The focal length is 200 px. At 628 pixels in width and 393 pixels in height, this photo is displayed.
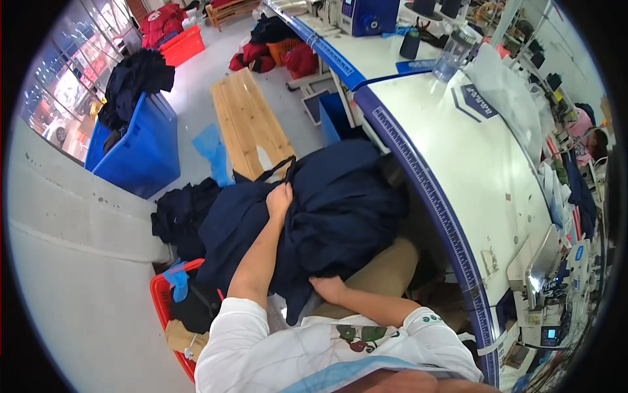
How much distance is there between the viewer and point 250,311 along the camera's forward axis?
27.0 cm

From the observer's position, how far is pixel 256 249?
1.313 feet

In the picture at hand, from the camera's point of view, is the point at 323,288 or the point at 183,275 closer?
the point at 323,288

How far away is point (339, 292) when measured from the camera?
1.474 feet

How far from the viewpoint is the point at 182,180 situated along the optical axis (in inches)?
47.92

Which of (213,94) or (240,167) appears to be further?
(213,94)

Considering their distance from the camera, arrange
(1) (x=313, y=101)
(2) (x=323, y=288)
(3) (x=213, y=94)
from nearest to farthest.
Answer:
(2) (x=323, y=288) < (3) (x=213, y=94) < (1) (x=313, y=101)

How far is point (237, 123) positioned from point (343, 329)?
0.836 meters

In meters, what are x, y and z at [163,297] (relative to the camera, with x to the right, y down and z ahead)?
(-0.822, 0.553, 0.752)

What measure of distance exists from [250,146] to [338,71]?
1.422 ft

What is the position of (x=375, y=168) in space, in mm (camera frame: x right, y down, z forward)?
(141, -63, 453)

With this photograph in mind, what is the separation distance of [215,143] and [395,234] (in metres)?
1.294

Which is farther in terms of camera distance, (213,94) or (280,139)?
(213,94)

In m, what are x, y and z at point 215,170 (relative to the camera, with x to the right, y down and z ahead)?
(-0.680, -0.172, 1.248)

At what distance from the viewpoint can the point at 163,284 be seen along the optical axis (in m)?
0.794

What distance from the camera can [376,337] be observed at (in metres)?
0.251

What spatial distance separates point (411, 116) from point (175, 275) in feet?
3.723

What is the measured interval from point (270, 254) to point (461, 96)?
0.730 metres

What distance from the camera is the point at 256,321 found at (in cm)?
26.1

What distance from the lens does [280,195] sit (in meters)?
0.507

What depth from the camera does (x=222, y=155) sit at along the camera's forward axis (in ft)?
4.155

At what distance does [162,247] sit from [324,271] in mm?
1059

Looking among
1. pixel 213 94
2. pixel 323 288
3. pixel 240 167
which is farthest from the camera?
pixel 213 94
